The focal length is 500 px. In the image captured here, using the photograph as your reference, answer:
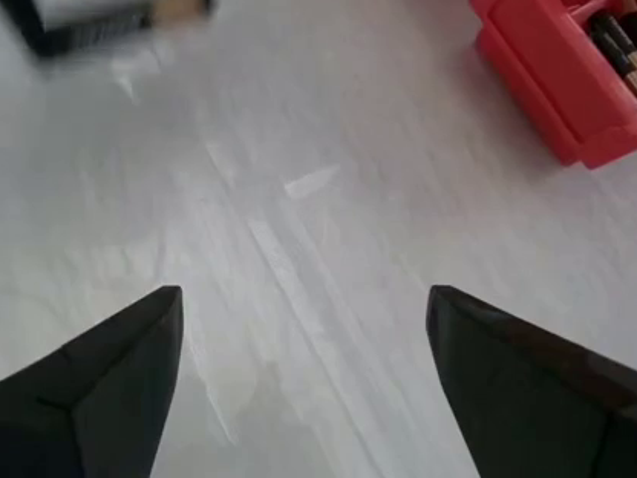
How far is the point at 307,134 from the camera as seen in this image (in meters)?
0.215

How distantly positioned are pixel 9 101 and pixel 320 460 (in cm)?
17.8

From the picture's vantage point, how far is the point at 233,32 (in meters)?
0.223

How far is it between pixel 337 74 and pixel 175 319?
17.0 centimetres

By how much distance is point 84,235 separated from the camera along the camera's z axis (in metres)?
0.174

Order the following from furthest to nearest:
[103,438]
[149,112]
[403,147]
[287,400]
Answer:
1. [403,147]
2. [149,112]
3. [287,400]
4. [103,438]

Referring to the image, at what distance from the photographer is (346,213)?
8.20 inches

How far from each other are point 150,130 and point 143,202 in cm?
3.2

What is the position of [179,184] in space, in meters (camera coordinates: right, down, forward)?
(-0.055, -0.022, 0.191)

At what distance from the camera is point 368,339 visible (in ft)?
0.634

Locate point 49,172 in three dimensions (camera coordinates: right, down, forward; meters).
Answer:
(-0.102, -0.025, 0.178)

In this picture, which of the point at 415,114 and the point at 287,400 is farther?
the point at 415,114

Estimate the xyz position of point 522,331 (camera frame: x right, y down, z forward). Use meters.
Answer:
(0.032, 0.015, 0.084)

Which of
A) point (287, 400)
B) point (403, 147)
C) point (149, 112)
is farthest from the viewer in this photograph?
point (403, 147)

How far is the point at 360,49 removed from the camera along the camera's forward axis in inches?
9.45

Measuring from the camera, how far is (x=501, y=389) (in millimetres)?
86

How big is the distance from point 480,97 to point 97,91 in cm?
17.9

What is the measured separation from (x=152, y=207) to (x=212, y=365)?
0.063 meters

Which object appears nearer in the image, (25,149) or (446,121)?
(25,149)

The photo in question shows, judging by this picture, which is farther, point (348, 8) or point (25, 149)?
point (348, 8)

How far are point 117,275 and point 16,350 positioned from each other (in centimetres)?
4.1

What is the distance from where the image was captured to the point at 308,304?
0.626 ft

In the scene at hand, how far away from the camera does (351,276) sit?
0.200m
